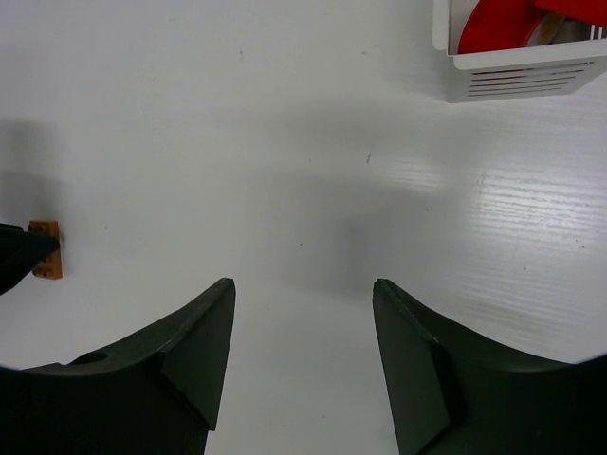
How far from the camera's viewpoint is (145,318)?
37.5 cm

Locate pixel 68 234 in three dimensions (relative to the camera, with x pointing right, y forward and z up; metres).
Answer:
(-0.259, 0.396, -0.003)

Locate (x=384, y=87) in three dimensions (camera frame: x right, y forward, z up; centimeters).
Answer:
(5.3, 26.7, 10.4)

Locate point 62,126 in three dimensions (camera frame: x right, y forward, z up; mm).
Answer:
(-255, 378, 108)

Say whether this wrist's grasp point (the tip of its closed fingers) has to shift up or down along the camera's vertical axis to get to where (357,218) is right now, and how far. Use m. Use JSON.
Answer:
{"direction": "up", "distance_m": 0.032}

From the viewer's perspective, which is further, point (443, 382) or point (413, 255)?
point (413, 255)

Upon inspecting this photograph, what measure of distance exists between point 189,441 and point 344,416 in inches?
10.00

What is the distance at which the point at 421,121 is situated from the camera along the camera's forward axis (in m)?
0.26

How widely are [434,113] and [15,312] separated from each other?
512mm

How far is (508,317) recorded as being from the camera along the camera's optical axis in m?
0.26

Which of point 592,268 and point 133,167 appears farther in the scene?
point 133,167

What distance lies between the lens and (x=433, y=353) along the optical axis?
8.0 cm

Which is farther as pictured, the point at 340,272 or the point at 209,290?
the point at 340,272

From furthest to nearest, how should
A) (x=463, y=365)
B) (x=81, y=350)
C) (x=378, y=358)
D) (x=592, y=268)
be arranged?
(x=81, y=350) → (x=378, y=358) → (x=592, y=268) → (x=463, y=365)

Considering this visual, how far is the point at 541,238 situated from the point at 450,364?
0.712 ft

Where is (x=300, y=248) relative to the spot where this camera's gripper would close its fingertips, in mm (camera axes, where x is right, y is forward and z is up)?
(-6, 158, 8)

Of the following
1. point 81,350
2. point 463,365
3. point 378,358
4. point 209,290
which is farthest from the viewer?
point 81,350

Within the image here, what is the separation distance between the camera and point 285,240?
1.018 ft

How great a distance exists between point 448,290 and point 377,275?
0.05 metres

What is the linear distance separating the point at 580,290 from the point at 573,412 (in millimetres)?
247

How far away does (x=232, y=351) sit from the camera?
13.54 inches

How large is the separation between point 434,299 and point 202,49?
276 millimetres

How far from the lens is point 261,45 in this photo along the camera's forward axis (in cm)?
29.4

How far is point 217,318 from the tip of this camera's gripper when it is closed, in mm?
40

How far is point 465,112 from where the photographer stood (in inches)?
9.91

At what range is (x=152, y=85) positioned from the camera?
334 millimetres

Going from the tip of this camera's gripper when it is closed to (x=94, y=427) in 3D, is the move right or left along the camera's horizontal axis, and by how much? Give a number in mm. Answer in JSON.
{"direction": "left", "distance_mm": 29}
